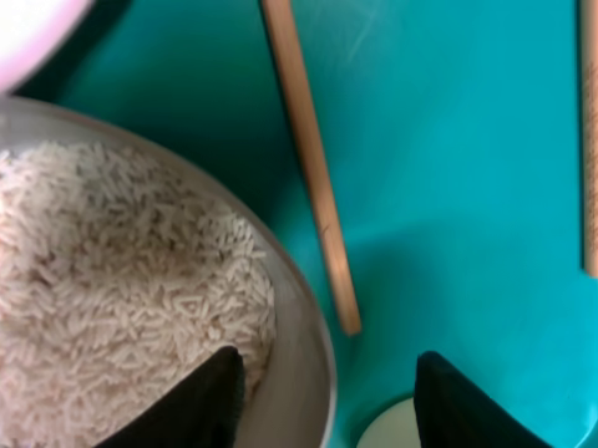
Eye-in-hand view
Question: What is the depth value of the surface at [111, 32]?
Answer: 10.3 cm

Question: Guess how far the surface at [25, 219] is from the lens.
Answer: 10.5 cm

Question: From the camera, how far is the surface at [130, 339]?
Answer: 11.3 cm

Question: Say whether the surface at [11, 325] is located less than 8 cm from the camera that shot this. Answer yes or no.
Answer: no

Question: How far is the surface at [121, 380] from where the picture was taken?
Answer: 11.6 cm

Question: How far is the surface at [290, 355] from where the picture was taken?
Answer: 11.7 cm

